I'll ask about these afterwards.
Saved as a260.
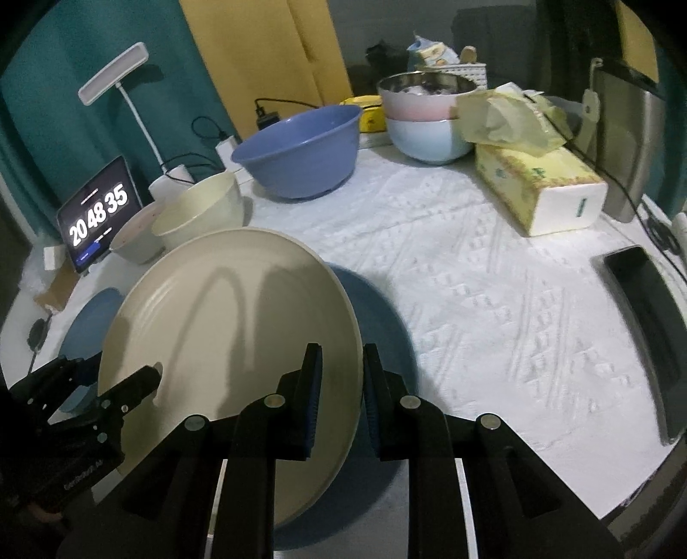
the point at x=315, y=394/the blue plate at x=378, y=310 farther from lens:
The blue plate at x=378, y=310.
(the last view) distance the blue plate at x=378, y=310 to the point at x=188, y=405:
0.14 meters.
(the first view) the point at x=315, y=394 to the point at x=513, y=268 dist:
0.17 meters.
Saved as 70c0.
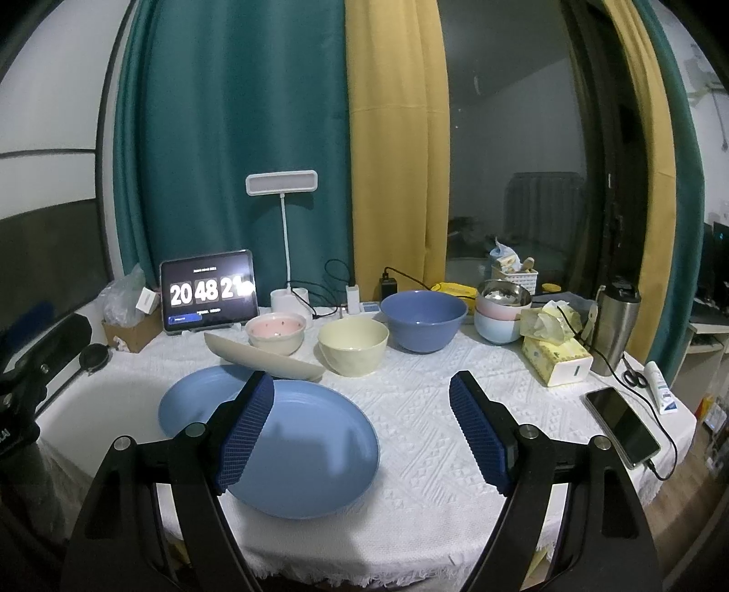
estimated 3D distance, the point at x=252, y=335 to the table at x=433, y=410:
0.33 meters.
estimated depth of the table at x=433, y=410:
0.37 meters.
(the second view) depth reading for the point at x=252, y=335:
0.48 meters.
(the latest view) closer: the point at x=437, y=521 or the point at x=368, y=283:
The point at x=437, y=521.
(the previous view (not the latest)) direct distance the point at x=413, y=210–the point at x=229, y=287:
0.18 meters.
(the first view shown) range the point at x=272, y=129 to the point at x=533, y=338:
0.38 meters.
